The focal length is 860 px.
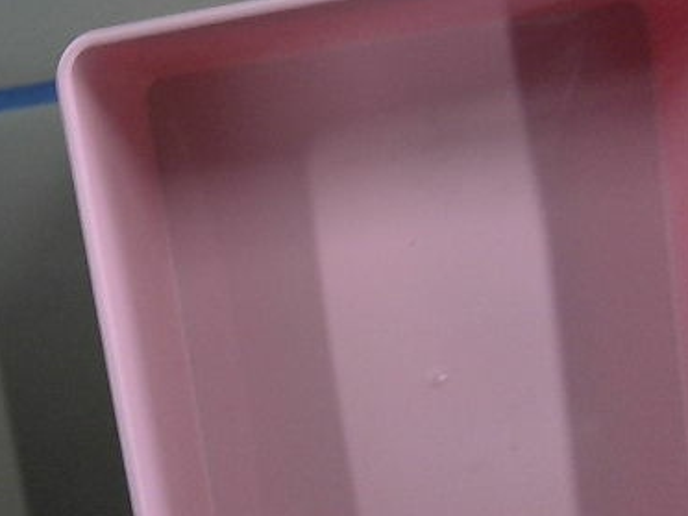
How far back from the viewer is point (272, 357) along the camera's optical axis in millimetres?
395

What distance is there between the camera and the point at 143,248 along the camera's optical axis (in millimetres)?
341

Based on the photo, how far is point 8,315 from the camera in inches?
15.36

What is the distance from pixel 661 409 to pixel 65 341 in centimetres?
27.4

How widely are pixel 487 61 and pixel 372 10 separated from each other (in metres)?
0.09

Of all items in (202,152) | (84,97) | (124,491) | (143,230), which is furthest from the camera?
(124,491)

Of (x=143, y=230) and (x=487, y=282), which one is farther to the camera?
(x=487, y=282)

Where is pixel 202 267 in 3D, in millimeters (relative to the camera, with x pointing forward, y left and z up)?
(387, 64, -4)

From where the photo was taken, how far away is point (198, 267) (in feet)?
1.27

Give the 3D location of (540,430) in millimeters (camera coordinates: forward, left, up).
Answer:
(408, -89, -78)

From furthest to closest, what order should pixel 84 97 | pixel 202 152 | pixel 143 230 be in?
pixel 202 152, pixel 143 230, pixel 84 97

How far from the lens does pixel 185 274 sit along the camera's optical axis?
387 millimetres

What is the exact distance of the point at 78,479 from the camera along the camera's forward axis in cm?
40.5

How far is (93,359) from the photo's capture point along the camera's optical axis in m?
0.40

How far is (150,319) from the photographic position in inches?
13.39

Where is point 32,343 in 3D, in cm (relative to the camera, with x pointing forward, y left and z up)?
(39.3, 14.5, -4.0)

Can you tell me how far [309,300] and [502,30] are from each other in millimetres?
146

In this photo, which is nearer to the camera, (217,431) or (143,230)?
(143,230)

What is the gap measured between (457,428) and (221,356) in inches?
4.45

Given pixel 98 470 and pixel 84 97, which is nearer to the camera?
pixel 84 97

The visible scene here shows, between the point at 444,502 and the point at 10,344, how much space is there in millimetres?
215

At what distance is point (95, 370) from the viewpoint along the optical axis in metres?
0.40

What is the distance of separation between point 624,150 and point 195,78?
7.54 inches
